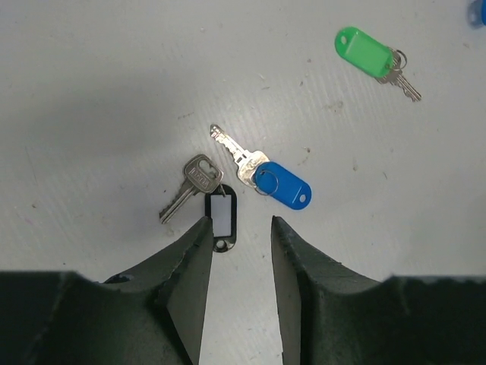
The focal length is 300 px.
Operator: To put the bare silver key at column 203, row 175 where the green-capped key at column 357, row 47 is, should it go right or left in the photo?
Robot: right
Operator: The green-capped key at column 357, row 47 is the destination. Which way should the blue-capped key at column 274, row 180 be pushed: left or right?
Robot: right
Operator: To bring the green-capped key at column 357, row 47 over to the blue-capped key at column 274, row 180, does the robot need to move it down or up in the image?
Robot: down
